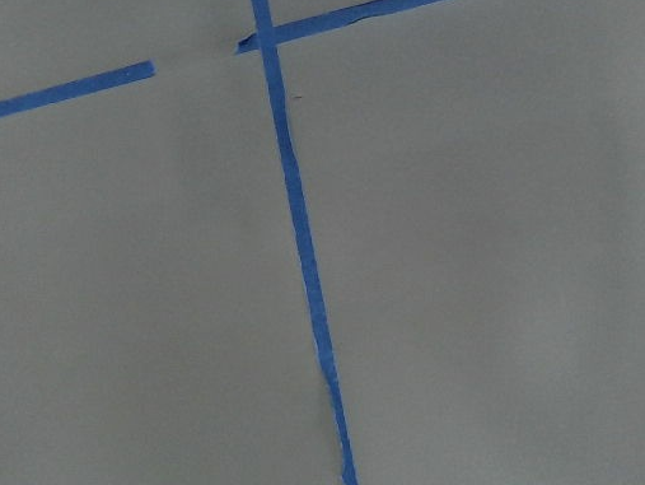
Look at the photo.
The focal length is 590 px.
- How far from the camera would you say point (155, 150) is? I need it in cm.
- About 35.7 cm from the camera.
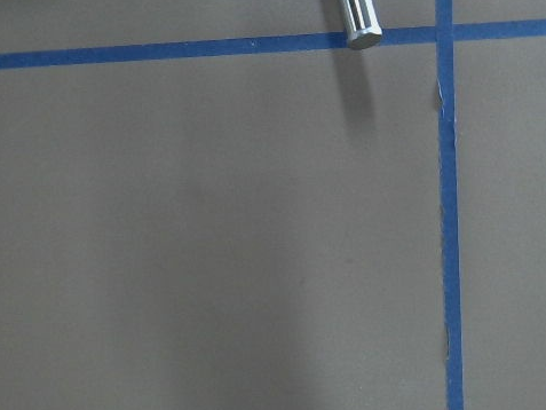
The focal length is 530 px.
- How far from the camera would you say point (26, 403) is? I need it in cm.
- About 35.9 cm from the camera.
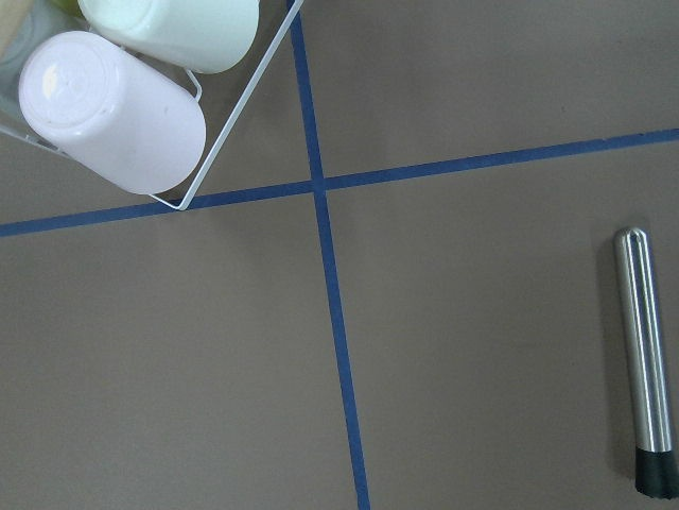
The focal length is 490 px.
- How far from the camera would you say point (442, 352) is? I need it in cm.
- About 40.2 cm from the camera.
